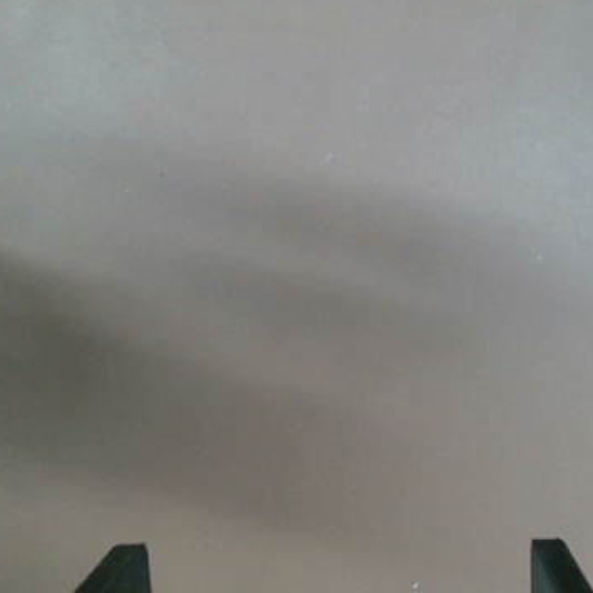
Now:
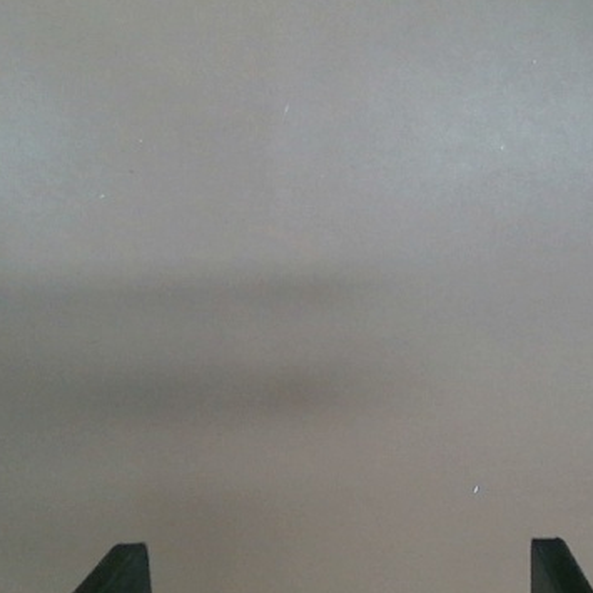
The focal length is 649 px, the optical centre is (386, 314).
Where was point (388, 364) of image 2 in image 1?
[364, 440]
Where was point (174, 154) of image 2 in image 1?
[209, 172]
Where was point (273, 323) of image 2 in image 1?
[261, 364]
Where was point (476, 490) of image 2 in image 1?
[419, 589]
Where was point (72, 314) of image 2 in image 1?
[74, 298]
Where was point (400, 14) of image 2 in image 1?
[472, 92]
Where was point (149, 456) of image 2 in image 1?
[111, 454]
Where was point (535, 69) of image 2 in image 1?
out of view
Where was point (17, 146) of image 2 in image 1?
[63, 122]
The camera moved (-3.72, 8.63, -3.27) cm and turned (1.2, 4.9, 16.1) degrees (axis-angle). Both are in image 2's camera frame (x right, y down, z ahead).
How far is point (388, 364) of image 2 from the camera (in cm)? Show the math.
Same point in image 1: (364, 440)
Lens distortion: small
Without the rotation = (364, 440) rotated by (-1.2, -4.9, -16.1) degrees = (347, 464)
Disparity in y = 464 - 364 = 100 px
Pixels from centre = 464 - 314 = 150 px
Depth = (focal length * move down - pixels from centre * move ahead) / disparity = (649 * 8.63 - 150 * (-3.27)) / 100 = (5600.87 - (-490.5)) / 100 = 6091.37 / 100 = 60.9 cm
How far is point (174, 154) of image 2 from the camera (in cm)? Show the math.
Same point in image 1: (209, 172)
Lens distortion: small
Without the rotation = (209, 172) rotated by (-1.2, -4.9, -16.1) degrees = (117, 246)
Disparity in y = 246 - 154 = 92 px
Pixels from centre = 246 - 314 = -68 px
Depth = (focal length * move down - pixels from centre * move ahead) / disparity = (649 * 8.63 - (-68) * (-3.27)) / 92 = (5600.87 - 222.36) / 92 = 5378.51 / 92 = 58.5 cm
